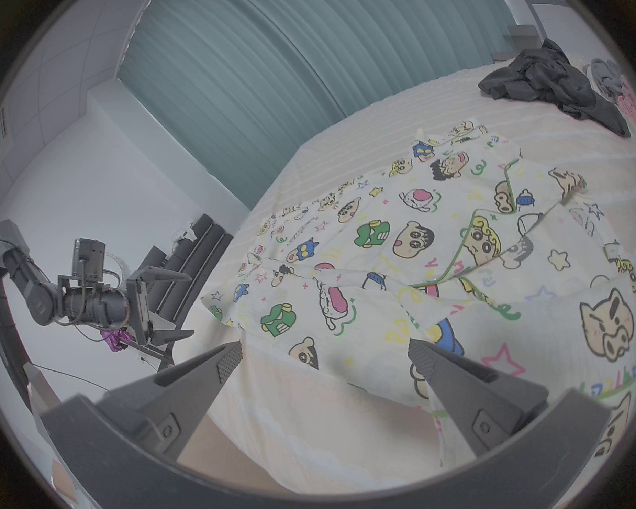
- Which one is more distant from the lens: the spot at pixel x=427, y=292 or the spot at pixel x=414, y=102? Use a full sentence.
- Between the spot at pixel x=427, y=292 and the spot at pixel x=414, y=102, the greater distance from the camera belongs to the spot at pixel x=414, y=102.
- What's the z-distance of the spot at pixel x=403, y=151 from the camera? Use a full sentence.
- The range from the camera to the spot at pixel x=403, y=151 is 30.9 cm.
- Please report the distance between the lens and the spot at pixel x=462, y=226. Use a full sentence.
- From where the picture was taken, the spot at pixel x=462, y=226 is about 14.4 cm away.
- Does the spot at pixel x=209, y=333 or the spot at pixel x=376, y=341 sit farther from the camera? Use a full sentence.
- Between the spot at pixel x=209, y=333 and the spot at pixel x=376, y=341, the object deeper in the scene is the spot at pixel x=209, y=333.
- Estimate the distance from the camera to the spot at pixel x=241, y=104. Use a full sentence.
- The spot at pixel x=241, y=104 appears at a camera distance of 123.8 cm.
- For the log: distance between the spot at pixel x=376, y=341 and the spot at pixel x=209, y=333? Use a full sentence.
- The actual distance between the spot at pixel x=376, y=341 and the spot at pixel x=209, y=333 is close to 34.4 cm.
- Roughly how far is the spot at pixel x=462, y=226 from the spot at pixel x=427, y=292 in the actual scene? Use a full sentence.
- Going straight from the spot at pixel x=462, y=226 to the spot at pixel x=427, y=292 covers 8.2 cm.
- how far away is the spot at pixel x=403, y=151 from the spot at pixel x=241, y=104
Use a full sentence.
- Going straight from the spot at pixel x=241, y=104 to the spot at pixel x=403, y=151 covers 171.2 cm.
